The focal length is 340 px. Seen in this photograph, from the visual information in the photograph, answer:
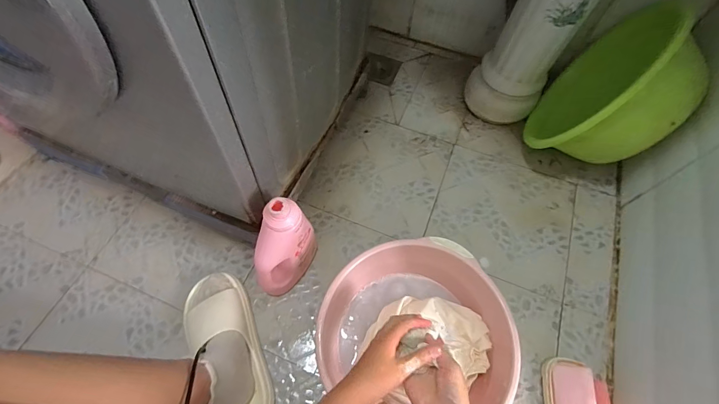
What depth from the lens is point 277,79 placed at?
0.464 m

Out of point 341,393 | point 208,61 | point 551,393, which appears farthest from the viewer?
point 551,393

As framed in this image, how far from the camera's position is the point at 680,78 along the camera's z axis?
59.0cm

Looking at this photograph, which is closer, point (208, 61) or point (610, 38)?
point (208, 61)

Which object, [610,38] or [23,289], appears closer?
[23,289]

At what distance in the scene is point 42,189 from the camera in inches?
30.05

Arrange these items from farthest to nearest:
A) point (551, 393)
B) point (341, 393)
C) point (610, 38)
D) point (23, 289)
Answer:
1. point (610, 38)
2. point (23, 289)
3. point (551, 393)
4. point (341, 393)

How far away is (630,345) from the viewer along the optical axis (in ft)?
2.038

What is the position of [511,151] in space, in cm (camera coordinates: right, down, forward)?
(39.2, -13.0, 88.4)

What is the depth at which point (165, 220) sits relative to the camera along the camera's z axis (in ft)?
2.423

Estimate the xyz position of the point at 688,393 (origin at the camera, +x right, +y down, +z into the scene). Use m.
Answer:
(0.466, 0.271, 0.484)

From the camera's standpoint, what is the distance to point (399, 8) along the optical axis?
100.0 centimetres

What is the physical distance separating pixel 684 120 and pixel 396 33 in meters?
0.745

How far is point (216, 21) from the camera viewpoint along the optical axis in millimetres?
315

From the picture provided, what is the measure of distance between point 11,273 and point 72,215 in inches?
5.67

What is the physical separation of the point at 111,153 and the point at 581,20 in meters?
0.958

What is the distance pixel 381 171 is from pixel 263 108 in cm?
41.6

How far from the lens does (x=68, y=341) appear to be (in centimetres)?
62.5

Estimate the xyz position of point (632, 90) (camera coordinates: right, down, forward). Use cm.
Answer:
(47.7, -19.5, 59.9)

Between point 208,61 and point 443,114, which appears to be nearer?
point 208,61

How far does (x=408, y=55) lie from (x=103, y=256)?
0.937m

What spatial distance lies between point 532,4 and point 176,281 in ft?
2.894

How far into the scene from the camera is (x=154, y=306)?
2.172ft
